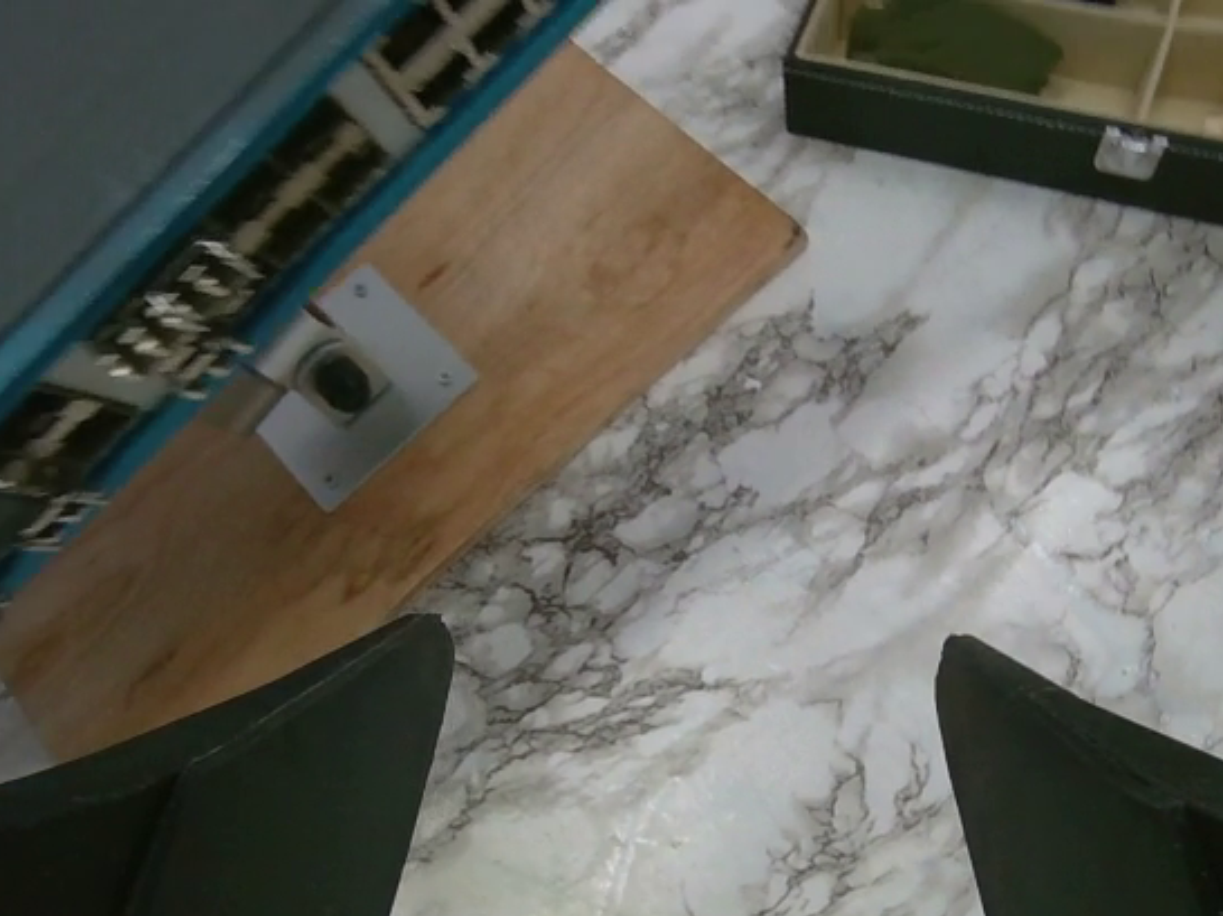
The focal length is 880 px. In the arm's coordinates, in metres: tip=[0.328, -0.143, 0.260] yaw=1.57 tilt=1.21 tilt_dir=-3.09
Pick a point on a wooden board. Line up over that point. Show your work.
Wooden board: pixel (576, 251)
Spot straight below the gripper: (766, 775)
Error right in the image ~ -0.091 m
Error up in the image ~ 0.261 m
Image right, in the arm's axes = (cos(yaw), sin(yaw)) = (cos(1.57), sin(1.57)) = (0.001, 1.000)
Image up, in the arm's axes = (-sin(yaw), cos(yaw)) = (-1.000, 0.001)
Move = error right * image right + error up * image up = -0.091 * (0.001, 1.000) + 0.261 * (-1.000, 0.001) = (-0.261, -0.091) m
New position = tip + move = (0.328, -0.143) + (-0.261, -0.091) = (0.067, -0.234) m
Length of the move = sqrt((-0.261)**2 + (-0.091)**2) = 0.276 m
Lined up before the move (within 0.02 m)? 0.276 >= 0.02, so no
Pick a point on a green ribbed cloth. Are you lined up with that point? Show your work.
Green ribbed cloth: pixel (955, 39)
Spot straight below the gripper: (766, 775)
Error right in the image ~ 0.101 m
Error up in the image ~ 0.336 m
Image right, in the arm's axes = (cos(yaw), sin(yaw)) = (cos(1.57), sin(1.57)) = (0.001, 1.000)
Image up, in the arm's axes = (-sin(yaw), cos(yaw)) = (-1.000, 0.001)
Move = error right * image right + error up * image up = 0.101 * (0.001, 1.000) + 0.336 * (-1.000, 0.001) = (-0.336, 0.101) m
New position = tip + move = (0.328, -0.143) + (-0.336, 0.101) = (-0.008, -0.042) m
Length of the move = sqrt((-0.336)**2 + 0.101**2) = 0.351 m
Lined up (within 0.02 m)? 0.351 >= 0.02, so no
